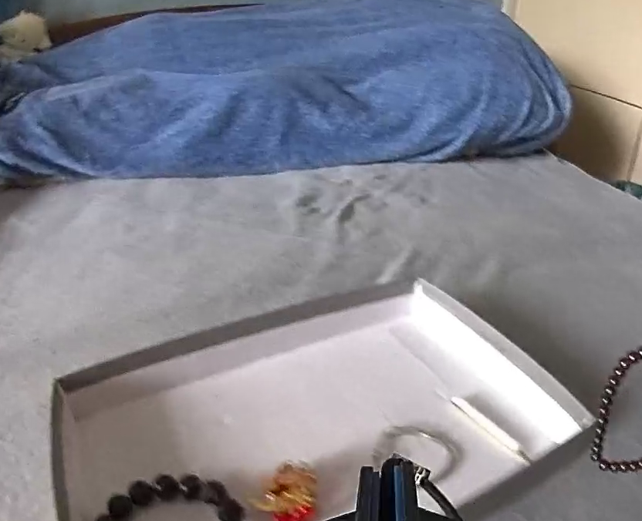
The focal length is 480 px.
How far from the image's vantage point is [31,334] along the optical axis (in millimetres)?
376

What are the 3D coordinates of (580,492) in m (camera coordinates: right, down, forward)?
(0.157, 0.136, 0.231)

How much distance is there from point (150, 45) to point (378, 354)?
37.98 inches

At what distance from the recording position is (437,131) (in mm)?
914

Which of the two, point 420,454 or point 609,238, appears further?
point 609,238

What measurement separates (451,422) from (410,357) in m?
0.07

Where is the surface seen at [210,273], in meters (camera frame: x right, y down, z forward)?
(-0.110, 0.010, 0.467)

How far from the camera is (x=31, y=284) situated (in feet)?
1.50

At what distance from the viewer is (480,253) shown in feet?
1.76

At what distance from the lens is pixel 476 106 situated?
0.91 metres

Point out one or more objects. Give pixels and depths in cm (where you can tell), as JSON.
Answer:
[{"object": "white tray", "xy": [235, 388], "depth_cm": 31.7}, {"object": "thin black cord necklace", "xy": [441, 502]}, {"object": "silver ring", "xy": [417, 446]}, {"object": "white stick", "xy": [490, 427], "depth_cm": 27.4}, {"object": "blue blanket", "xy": [266, 88], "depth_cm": 86.8}]

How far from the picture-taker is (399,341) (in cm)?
36.5

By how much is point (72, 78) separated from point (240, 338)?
95.1cm

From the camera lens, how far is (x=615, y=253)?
57.2 centimetres

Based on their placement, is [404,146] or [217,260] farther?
[404,146]

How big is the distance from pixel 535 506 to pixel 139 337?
32.4cm

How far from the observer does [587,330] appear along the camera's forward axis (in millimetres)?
396

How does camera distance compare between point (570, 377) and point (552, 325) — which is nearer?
point (570, 377)
